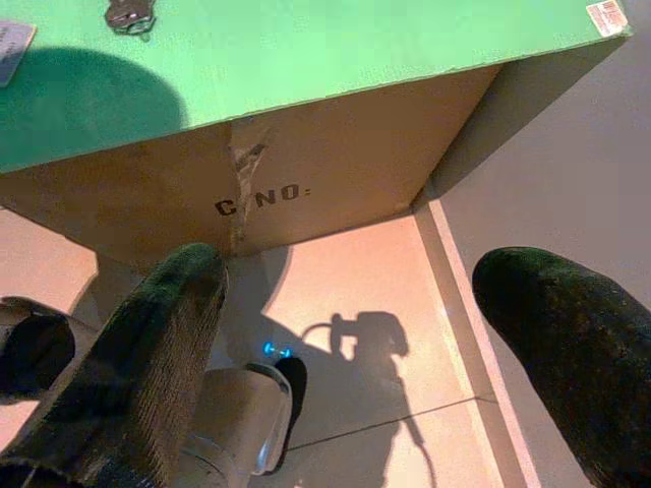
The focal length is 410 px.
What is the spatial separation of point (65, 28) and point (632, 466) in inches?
13.82

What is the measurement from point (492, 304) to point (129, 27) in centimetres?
29.0

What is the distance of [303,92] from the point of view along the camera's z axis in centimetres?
26.7

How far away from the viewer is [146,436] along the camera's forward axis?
0.061 metres

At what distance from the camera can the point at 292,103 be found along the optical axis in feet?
0.878

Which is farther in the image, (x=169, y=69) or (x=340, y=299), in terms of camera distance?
(x=340, y=299)

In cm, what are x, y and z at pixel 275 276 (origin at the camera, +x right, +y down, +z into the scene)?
(-8.6, 6.3, 72.1)

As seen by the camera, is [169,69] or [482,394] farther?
[482,394]

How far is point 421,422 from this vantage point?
65.4 centimetres

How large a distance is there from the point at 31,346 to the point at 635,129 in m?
0.536

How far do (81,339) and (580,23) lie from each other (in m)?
0.540

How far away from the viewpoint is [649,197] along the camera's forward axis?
309mm

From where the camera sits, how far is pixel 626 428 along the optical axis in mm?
61

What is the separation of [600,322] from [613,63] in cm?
33.7

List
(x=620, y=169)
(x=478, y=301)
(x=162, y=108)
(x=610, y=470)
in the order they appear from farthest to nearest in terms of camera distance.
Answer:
(x=620, y=169) → (x=162, y=108) → (x=478, y=301) → (x=610, y=470)

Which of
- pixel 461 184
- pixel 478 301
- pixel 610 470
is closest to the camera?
pixel 610 470

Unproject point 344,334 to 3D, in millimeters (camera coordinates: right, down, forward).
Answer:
(33, 160, 691)

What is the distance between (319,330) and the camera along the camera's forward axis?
69.4cm

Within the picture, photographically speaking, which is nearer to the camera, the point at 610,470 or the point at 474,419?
the point at 610,470

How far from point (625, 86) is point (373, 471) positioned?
1.960 feet

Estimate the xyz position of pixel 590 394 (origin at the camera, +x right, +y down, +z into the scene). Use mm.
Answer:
(44, 26, 68)

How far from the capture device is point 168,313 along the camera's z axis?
70 millimetres

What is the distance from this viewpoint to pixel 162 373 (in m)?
0.065
